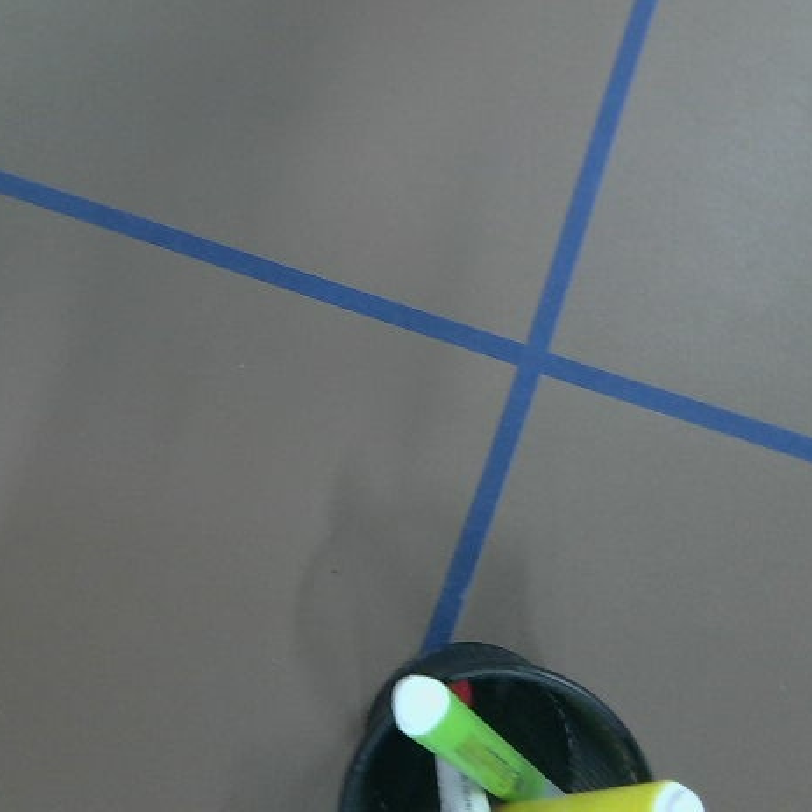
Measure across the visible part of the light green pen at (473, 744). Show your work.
Real span ~ 1.5 cm
Endpoints: (457, 767), (488, 725)
Span in the image = sqrt((488 - 457)**2 + (767 - 725)**2) = 52 px
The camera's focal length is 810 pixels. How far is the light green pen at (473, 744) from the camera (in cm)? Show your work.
Distance from the camera = focal length * real span / span in the image = 810 * 1.5 / 52 = 23.4 cm
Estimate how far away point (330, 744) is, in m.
0.33
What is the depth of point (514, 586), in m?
0.33
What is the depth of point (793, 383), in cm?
34.6
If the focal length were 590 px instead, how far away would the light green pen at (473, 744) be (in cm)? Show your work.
Distance from the camera = focal length * real span / span in the image = 590 * 1.5 / 52 = 17.0 cm
